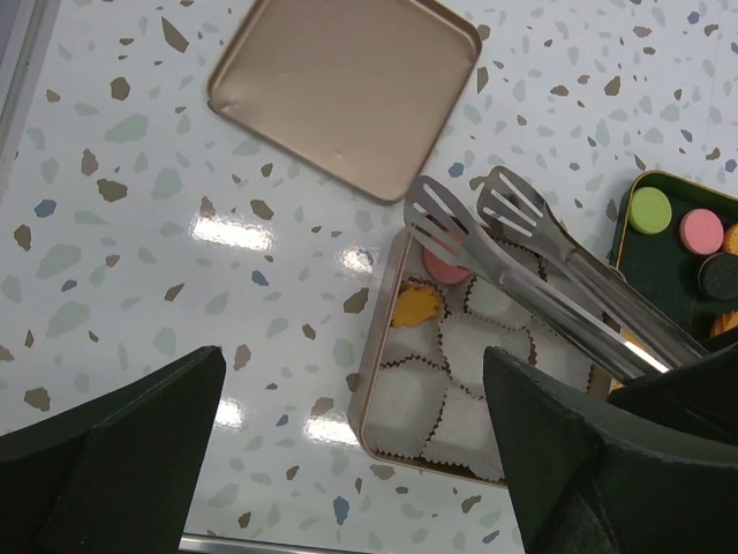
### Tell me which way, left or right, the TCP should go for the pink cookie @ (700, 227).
From what I can see, right.

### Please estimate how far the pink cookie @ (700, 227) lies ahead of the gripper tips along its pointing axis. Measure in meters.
0.237 meters ahead.

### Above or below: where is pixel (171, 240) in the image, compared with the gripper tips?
Pixel (171, 240) appears above the gripper tips in the image.

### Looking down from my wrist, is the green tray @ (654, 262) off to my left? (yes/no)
no

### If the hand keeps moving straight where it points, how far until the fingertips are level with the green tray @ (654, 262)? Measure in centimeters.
21.1 centimeters along the approach axis.

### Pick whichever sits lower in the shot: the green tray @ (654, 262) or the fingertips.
In the shot, the fingertips appear lower than the green tray @ (654, 262).

